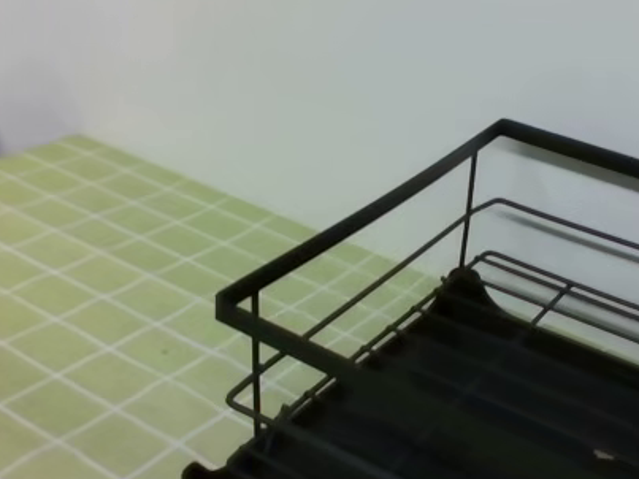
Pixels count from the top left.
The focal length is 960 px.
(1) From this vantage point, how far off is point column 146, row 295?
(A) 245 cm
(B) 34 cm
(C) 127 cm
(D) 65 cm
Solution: (D) 65 cm
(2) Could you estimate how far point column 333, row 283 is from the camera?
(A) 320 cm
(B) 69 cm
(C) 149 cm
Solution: (B) 69 cm
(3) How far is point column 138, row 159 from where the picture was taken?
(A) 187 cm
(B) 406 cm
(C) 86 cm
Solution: (C) 86 cm
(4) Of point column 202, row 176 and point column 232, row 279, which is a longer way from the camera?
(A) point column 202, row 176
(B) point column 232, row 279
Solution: (A) point column 202, row 176
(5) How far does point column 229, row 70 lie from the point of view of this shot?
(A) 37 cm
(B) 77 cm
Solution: (B) 77 cm
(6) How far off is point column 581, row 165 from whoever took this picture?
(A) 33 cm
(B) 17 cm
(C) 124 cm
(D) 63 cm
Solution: (D) 63 cm
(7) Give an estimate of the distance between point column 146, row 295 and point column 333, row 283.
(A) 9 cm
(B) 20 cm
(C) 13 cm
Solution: (C) 13 cm
